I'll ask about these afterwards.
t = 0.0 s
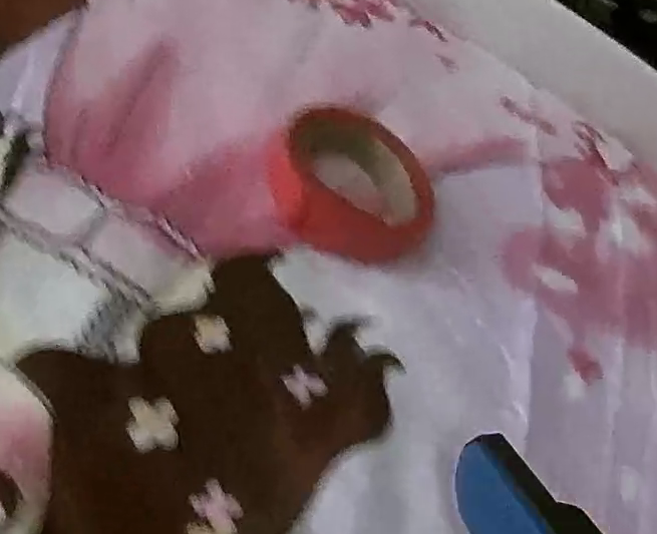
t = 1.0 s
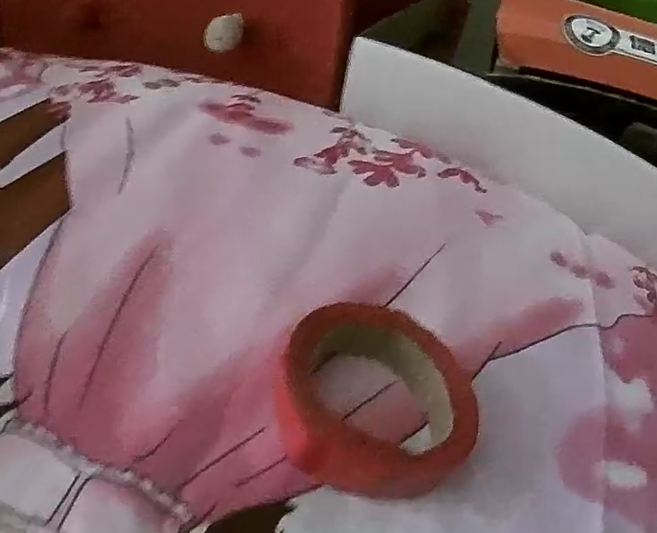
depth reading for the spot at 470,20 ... 48cm
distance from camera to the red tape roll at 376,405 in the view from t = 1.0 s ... 15cm
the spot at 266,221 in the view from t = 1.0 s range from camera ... 19cm
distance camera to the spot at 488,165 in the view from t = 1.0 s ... 26cm
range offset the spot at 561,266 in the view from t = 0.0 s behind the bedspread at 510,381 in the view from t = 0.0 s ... 4cm
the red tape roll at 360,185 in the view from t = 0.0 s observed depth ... 21cm
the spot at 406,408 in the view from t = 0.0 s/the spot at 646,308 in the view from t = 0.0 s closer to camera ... The spot at 406,408 in the view from t = 0.0 s
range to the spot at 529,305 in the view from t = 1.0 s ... 19cm
